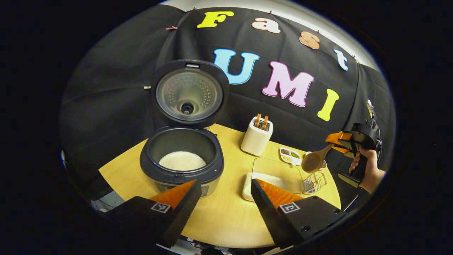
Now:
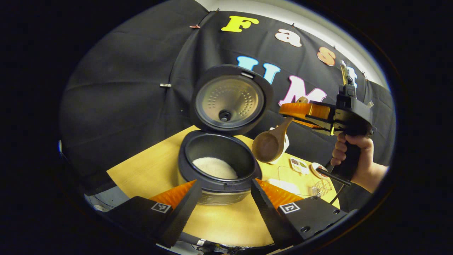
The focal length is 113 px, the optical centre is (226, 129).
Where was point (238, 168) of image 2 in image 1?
[209, 161]
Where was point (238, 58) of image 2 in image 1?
[215, 51]
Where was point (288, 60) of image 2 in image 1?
[267, 47]
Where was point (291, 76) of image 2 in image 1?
[272, 62]
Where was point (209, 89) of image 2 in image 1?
[165, 85]
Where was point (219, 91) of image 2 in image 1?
[176, 85]
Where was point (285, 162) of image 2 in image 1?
[274, 152]
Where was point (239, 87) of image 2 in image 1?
[193, 79]
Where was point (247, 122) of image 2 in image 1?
[211, 113]
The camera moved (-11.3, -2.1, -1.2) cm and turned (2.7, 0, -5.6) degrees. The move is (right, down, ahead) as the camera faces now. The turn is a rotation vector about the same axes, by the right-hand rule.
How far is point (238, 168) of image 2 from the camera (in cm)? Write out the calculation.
Same point in image 1: (209, 161)
Lens distortion: too large to triangulate
Depth ≈ 37.2 cm
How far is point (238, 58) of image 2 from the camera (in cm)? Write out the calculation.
Same point in image 1: (215, 51)
Lens distortion: too large to triangulate
Depth ≈ 71.3 cm
